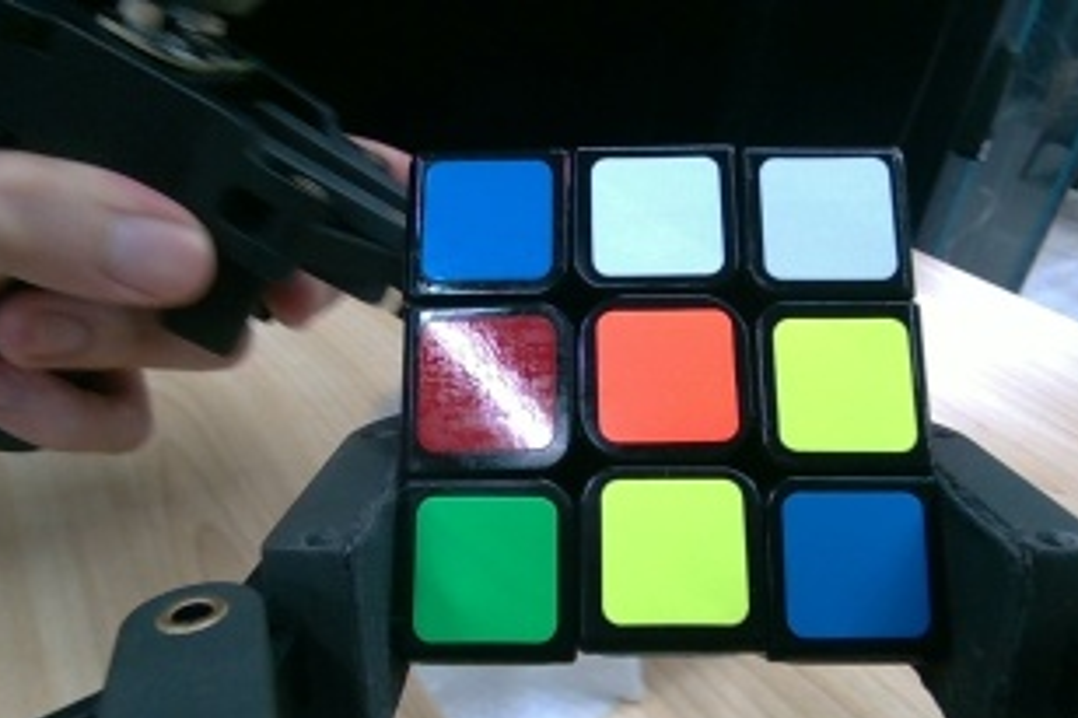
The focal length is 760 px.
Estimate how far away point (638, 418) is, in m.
0.087
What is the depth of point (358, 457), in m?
0.090
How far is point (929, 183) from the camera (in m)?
1.326
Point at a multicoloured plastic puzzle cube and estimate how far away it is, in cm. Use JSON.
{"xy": [659, 394], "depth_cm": 8.7}
